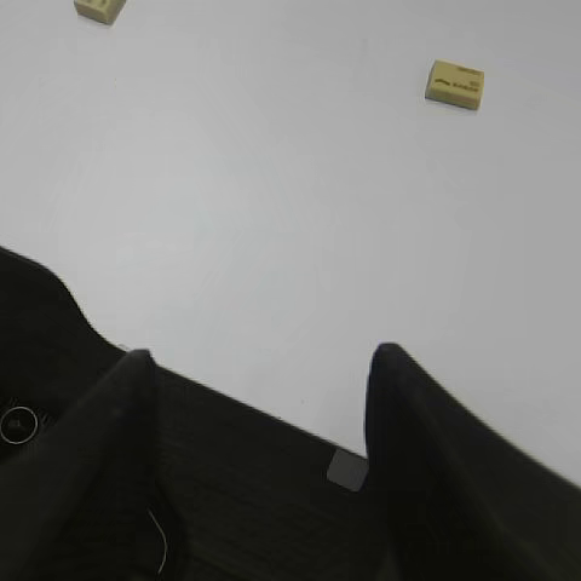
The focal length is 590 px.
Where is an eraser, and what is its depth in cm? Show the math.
Position in the image: (453, 84)
Edge pixels: (428, 78), (481, 90)
Size in the image = sqrt((481 - 428)^2 + (90 - 78)^2) = 54 px
Physical size: about 3.3 cm
Depth = focal length * physical size / size in the image = 590 * 3.3 / 54 = 36.1 cm
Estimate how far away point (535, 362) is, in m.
0.322
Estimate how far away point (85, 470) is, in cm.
7.7
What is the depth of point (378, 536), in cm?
95.0
